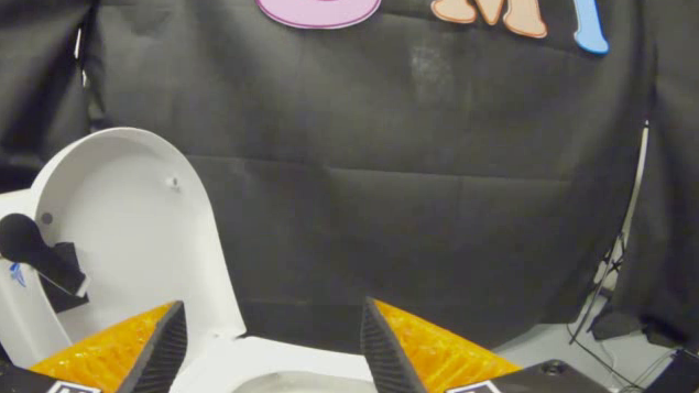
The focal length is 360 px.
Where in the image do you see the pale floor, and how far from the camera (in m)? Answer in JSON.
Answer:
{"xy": [564, 342], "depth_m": 0.969}

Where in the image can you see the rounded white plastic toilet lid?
(134,221)

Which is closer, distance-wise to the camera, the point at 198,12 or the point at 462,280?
the point at 198,12

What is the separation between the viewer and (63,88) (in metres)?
0.491

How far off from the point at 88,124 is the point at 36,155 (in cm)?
18.3

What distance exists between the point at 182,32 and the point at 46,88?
1.036 feet

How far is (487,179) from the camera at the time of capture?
776 millimetres

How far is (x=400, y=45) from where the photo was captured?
26.87 inches

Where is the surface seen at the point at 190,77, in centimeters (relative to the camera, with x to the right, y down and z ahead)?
(-31.7, -27.8, 64.6)

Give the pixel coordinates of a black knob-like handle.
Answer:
[35, 249]

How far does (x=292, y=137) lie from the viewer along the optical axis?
703 mm

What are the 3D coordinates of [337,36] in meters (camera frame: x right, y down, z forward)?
(-0.014, -0.368, 0.665)

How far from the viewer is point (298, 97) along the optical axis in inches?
27.02

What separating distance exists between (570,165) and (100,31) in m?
1.173

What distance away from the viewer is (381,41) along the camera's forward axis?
2.217 ft

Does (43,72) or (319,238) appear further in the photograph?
(319,238)

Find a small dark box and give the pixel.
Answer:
(685, 375)

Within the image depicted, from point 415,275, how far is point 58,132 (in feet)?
2.692

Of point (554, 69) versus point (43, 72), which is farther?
point (554, 69)

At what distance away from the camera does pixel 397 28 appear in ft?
2.200

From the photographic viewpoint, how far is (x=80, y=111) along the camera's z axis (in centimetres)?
54.3
